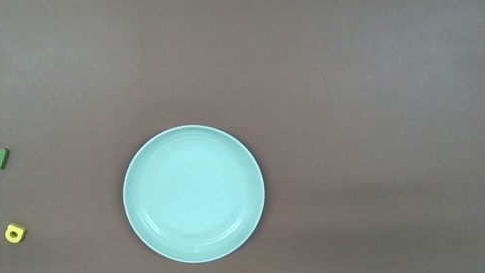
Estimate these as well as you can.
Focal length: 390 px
<question>Set the gripper width for the blue plate: how wide is it (inches)? Just the number.</question>
<answer>7.8</answer>
